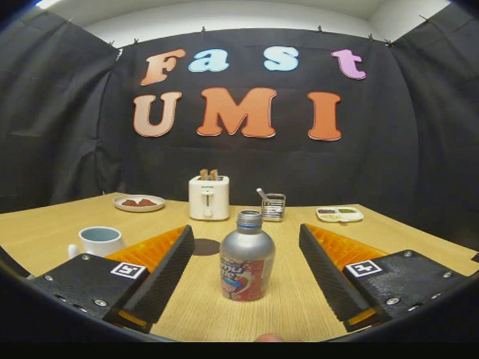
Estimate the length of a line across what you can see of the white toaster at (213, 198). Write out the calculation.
Real size ≈ 13.6 cm
Edge pixels: (188, 198), (229, 198)
Size in the image = 229 - 188 = 41 px
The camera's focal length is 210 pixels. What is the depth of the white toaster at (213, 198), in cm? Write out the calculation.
Depth = focal length × real size / size in the image = 210 × 13.6 / 41 = 69.7 cm
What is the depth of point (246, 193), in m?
0.901
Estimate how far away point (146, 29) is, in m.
1.156
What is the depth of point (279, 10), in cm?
116.0
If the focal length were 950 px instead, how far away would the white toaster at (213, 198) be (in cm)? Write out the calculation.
Depth = focal length × real size / size in the image = 950 × 13.6 / 41 = 315.1 cm
